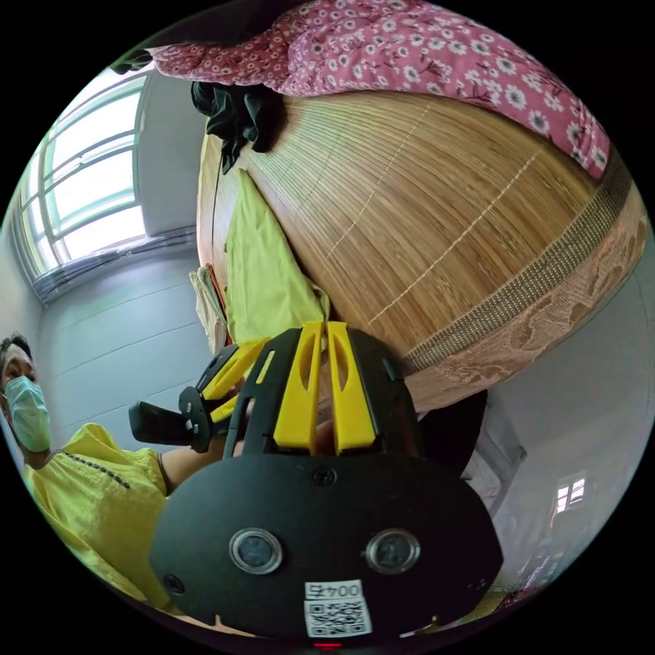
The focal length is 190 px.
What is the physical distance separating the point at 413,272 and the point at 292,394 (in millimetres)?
89

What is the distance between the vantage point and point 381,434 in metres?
0.060

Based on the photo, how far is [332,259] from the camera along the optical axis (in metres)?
0.146

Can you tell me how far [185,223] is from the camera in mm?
1435

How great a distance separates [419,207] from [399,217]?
0.014m

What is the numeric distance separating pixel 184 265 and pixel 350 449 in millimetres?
2403

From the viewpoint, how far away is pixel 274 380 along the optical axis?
7.9 centimetres

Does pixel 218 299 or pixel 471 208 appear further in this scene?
pixel 218 299

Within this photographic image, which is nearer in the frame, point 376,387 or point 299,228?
point 376,387

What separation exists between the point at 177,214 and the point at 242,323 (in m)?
1.904

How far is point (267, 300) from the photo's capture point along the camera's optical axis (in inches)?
10.69

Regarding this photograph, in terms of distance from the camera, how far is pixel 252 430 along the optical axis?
0.198 ft

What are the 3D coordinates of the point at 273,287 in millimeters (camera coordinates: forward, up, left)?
(238, 59, 73)

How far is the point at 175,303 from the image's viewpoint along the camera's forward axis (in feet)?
4.889

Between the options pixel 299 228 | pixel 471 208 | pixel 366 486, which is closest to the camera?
pixel 366 486

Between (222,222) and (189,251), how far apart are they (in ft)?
6.418

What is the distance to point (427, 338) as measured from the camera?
101 mm

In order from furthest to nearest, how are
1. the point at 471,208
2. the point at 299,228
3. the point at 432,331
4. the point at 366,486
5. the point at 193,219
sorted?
1. the point at 193,219
2. the point at 299,228
3. the point at 432,331
4. the point at 471,208
5. the point at 366,486

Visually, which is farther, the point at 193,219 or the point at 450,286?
the point at 193,219

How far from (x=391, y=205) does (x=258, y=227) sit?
0.207m

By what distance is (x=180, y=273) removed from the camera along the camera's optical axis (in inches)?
63.53

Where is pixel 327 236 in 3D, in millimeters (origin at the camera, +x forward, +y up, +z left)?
(143, 78, 2)

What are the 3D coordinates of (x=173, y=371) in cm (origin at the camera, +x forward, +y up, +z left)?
(126.9, -32.5, 132.3)
